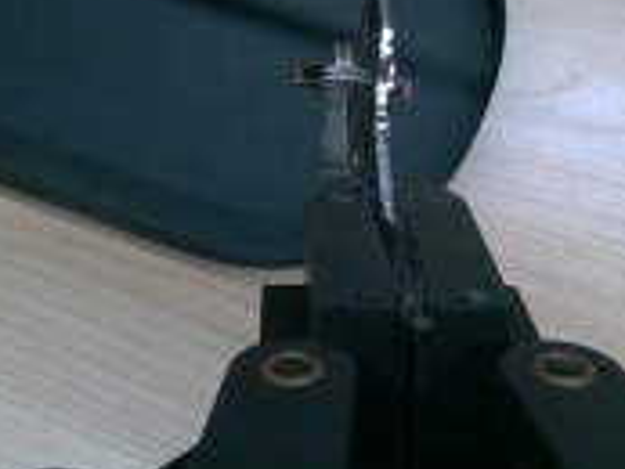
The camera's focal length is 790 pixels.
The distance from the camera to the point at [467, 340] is 3.3 inches.
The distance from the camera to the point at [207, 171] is 11.1 inches.
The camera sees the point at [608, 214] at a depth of 10.5 inches.
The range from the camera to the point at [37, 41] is 11.5 inches.
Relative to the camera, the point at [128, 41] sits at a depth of 11.3 inches.
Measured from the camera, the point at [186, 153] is 11.2 inches away.
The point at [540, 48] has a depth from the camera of 10.5 inches.
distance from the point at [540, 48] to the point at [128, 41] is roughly 5.8 inches
